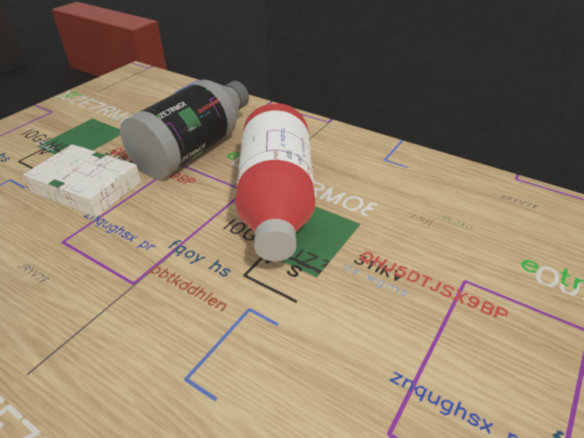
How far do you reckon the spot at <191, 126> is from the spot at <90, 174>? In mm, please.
101
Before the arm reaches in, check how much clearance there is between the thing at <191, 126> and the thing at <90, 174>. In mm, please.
11
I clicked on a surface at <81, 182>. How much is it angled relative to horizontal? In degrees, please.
0
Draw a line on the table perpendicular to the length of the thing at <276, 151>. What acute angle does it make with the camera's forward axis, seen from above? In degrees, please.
89
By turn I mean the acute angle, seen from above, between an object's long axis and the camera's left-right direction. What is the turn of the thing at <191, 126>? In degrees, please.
56
